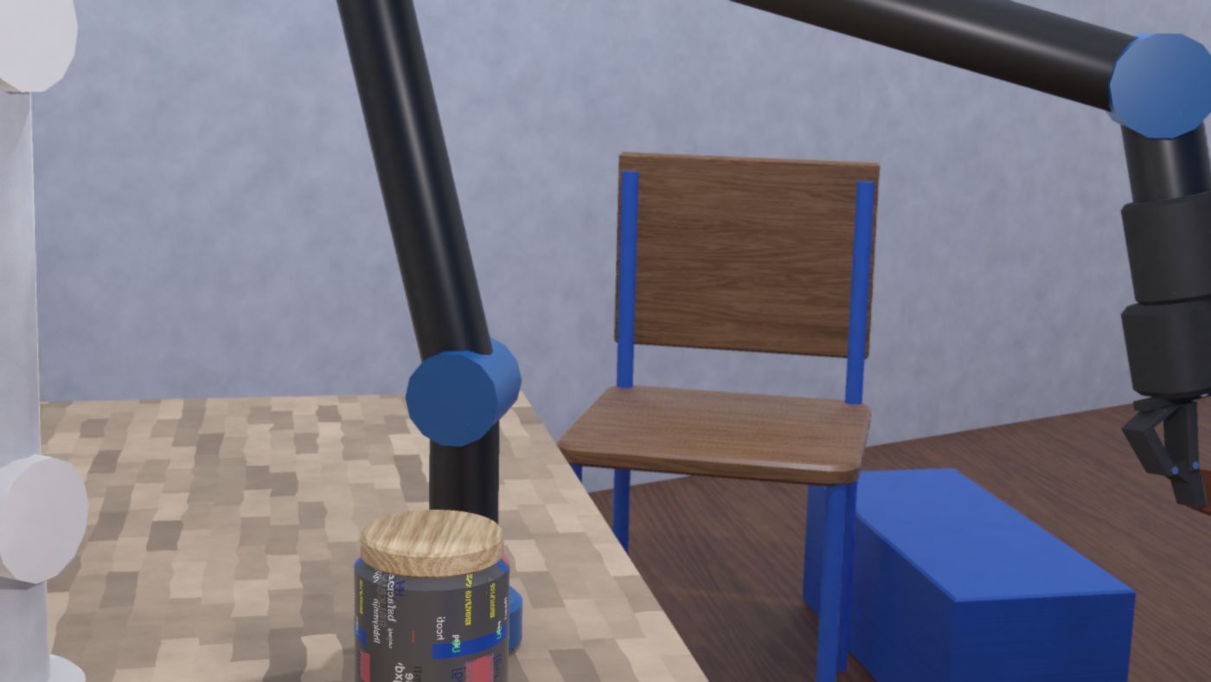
| distance the spot at pixel x=1023, y=355 to the jar @ x=432, y=599 (millimetres) | 3716 |
| more distant: the jar @ x=432, y=599 or the spot at pixel x=449, y=454 | spot at pixel x=449, y=454 |
| measured depth of the spot at pixel x=399, y=50 (millimetres) | 1018 |
| the spot at pixel x=101, y=299 → the spot at pixel x=443, y=589 length (millimetres) | 2263 |
| range the spot at pixel x=449, y=454 to the spot at pixel x=938, y=582 (millimetres) | 1474 |
